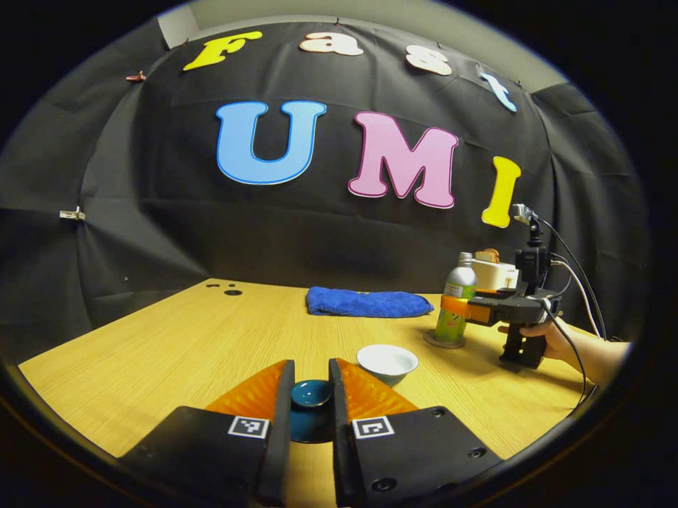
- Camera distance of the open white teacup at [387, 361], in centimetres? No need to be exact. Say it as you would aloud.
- Twenty-six centimetres.
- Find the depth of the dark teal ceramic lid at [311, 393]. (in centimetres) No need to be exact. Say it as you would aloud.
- Ten centimetres.
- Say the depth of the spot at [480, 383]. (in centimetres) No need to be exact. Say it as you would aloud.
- Twenty-three centimetres.
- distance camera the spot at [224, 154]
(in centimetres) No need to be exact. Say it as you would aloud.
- Fifty-three centimetres.
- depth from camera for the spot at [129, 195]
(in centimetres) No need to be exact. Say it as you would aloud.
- Forty-seven centimetres.
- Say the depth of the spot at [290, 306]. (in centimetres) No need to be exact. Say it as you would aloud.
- Fifty-five centimetres.
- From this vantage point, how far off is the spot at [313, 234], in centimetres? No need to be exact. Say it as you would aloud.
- Sixty-five centimetres.
